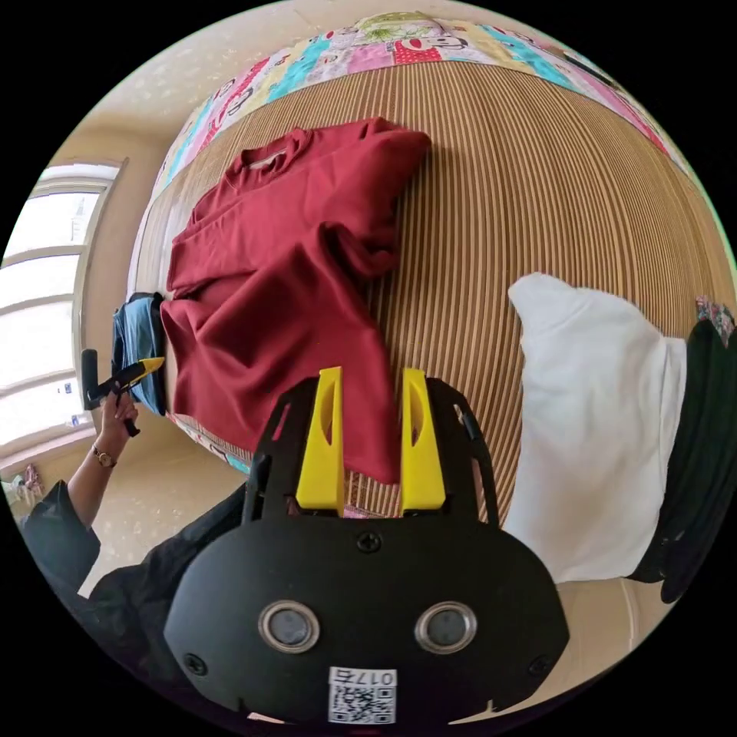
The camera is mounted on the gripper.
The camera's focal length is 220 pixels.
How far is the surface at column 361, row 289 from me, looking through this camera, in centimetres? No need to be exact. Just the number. 20
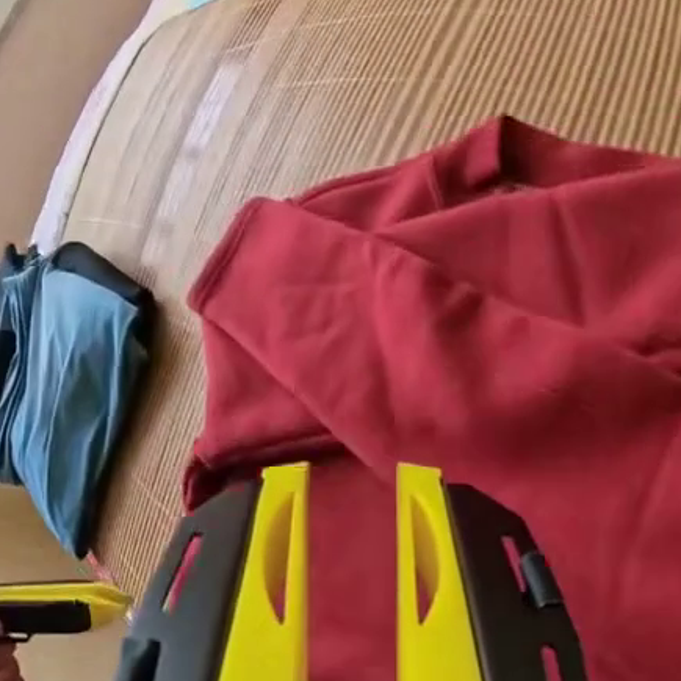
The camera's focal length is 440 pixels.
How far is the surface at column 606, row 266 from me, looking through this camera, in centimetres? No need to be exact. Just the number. 21
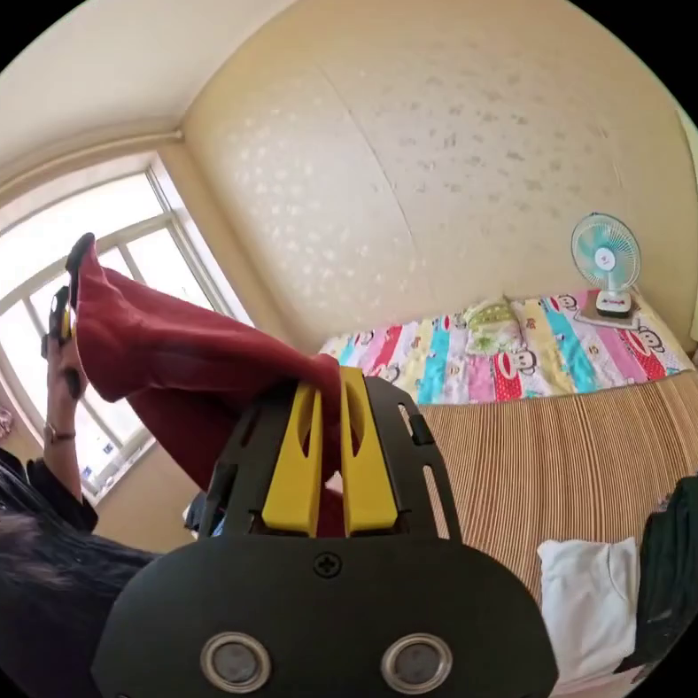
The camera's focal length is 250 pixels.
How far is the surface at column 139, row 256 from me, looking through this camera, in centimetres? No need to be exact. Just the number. 144
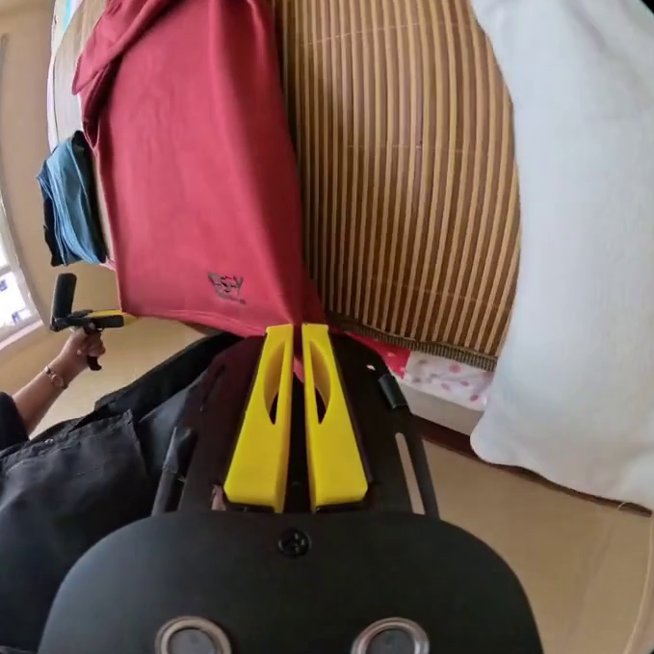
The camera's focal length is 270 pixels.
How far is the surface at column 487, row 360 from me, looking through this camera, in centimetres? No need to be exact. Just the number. 17
